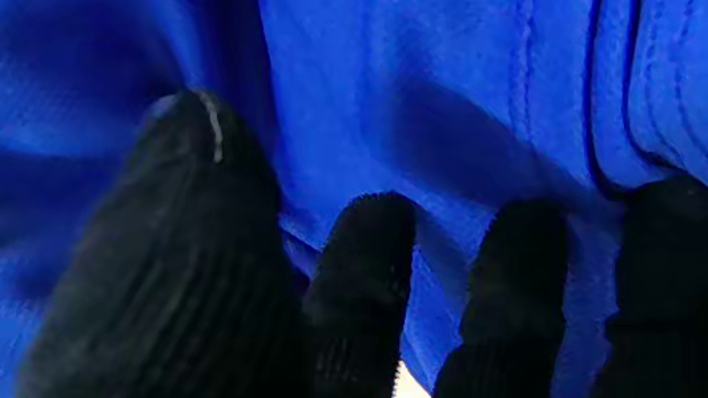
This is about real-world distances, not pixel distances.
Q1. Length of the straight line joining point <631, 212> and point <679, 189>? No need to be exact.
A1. 0.01 metres

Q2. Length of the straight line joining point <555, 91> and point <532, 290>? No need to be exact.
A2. 0.04 metres

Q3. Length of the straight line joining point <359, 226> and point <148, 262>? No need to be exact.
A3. 0.07 metres

